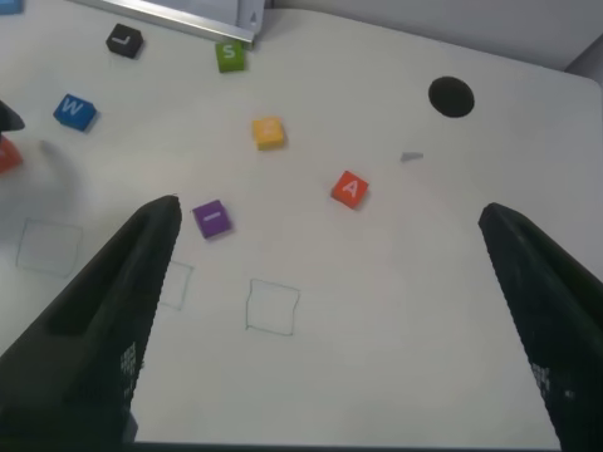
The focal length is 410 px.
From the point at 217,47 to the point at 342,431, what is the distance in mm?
432

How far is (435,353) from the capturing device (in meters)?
0.411

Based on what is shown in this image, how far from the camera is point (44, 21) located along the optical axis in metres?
0.475

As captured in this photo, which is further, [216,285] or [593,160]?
[593,160]

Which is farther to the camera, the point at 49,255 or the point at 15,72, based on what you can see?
the point at 15,72

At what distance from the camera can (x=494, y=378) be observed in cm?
40.9

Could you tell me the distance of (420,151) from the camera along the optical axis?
1.573ft

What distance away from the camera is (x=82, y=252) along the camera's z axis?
40.2 centimetres

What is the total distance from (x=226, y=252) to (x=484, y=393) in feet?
0.968

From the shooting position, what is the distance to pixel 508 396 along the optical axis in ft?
1.331

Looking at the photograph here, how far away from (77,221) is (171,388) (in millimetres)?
192

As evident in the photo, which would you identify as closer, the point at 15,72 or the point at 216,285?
the point at 216,285

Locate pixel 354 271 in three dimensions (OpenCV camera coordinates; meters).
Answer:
(0.056, 0.048, 0.427)

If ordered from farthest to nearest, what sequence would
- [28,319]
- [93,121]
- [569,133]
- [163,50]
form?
[569,133]
[163,50]
[93,121]
[28,319]

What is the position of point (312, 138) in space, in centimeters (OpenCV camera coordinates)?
(1.2, -10.0, 46.8)

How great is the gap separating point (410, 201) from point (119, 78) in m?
0.358

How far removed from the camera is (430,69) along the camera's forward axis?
1.692 feet

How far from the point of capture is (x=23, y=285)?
386 mm

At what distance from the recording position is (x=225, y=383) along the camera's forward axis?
1.249 ft

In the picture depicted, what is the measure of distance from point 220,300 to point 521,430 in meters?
0.323

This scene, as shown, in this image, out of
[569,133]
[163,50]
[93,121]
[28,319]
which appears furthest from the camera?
[569,133]

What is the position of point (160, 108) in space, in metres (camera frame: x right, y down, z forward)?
(-0.159, -0.132, 0.458)

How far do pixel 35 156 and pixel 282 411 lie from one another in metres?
0.364
